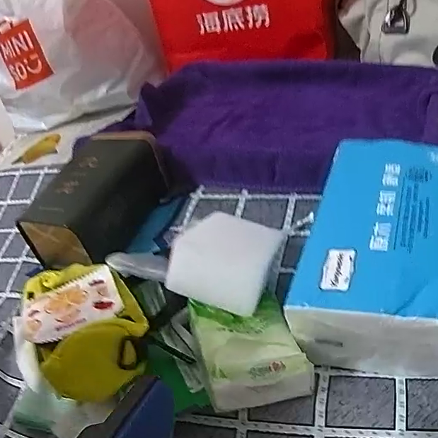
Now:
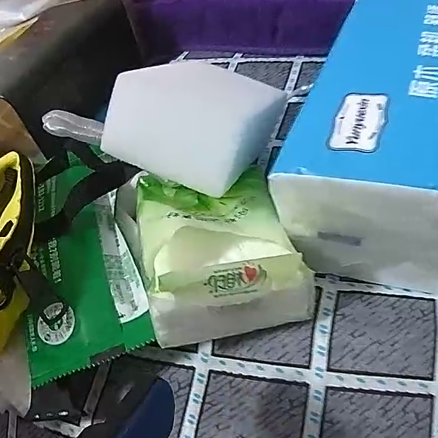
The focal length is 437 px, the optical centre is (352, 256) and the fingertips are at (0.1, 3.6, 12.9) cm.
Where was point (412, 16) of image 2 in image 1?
[373, 177]
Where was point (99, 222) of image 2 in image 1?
[160, 329]
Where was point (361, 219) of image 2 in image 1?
[341, 330]
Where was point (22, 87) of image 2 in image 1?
[81, 218]
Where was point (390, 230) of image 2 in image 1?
[360, 336]
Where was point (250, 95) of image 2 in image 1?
[262, 245]
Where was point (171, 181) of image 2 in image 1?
[213, 305]
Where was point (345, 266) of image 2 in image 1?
[334, 359]
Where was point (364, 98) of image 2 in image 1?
[340, 252]
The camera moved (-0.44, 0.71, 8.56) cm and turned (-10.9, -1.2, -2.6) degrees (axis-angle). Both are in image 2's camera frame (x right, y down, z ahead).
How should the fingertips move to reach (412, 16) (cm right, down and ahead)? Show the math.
Same point in image 1: (373, 177)
Lens distortion: too large to triangulate
Depth by eye ≈ 17.4 cm
Right of the camera ≈ 2.7 cm
Down from the camera ≈ -10.8 cm
From the fingertips = (right, down, depth) - fingertips = (2.7, -10.8, 17.4) - (0.1, 3.6, 12.9) = (2.6, -14.4, 4.5) cm
Between the fingers? no
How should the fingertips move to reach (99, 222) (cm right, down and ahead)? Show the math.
Same point in image 1: (160, 329)
Lens distortion: too large to triangulate
Depth by eye ≈ 15.5 cm
Right of the camera ≈ -10.3 cm
Down from the camera ≈ -1.4 cm
From the fingertips = (right, down, depth) - fingertips = (-10.3, -1.4, 15.5) - (0.1, 3.6, 12.9) = (-10.4, -5.0, 2.6) cm
Between the fingers? no
